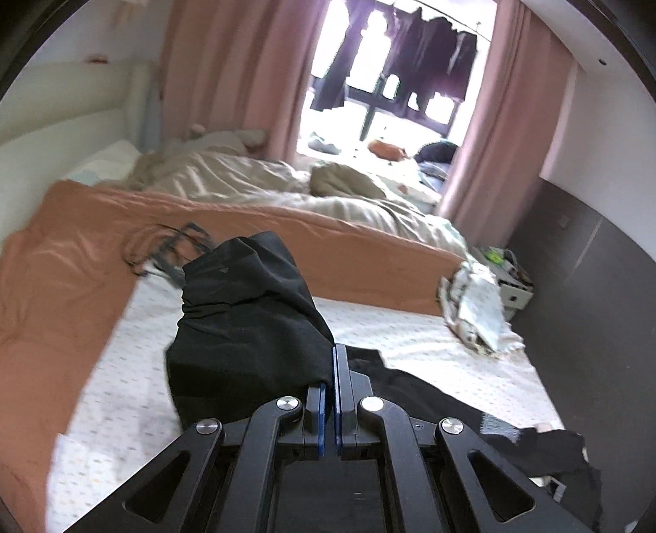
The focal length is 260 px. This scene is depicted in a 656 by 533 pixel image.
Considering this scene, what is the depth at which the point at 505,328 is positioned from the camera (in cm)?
75.9

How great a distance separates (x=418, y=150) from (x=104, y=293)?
80.50 inches

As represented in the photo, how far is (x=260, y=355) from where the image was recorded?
11.4cm

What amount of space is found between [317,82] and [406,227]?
1.346 meters

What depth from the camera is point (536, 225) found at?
4.440 ft

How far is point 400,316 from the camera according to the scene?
0.691m

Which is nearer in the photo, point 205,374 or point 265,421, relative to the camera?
point 265,421

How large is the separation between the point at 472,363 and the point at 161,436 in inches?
29.08

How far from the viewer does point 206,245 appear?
56.3 cm

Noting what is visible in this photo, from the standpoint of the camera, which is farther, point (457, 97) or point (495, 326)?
point (457, 97)

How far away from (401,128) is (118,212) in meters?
2.179

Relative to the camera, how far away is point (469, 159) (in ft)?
3.922

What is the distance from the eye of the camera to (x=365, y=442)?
6.2 cm

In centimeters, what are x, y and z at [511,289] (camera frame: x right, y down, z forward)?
(109.9, 11.6, 126.7)

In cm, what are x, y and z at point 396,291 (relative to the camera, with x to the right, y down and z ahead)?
(20.7, 7.5, 75.8)

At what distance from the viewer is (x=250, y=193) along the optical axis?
79.4 cm

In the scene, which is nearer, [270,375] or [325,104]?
[270,375]

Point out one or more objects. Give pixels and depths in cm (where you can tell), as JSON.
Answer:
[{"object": "crumpled light cloth", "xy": [477, 308], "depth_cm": 73.7}, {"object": "orange-brown blanket", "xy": [73, 262]}]
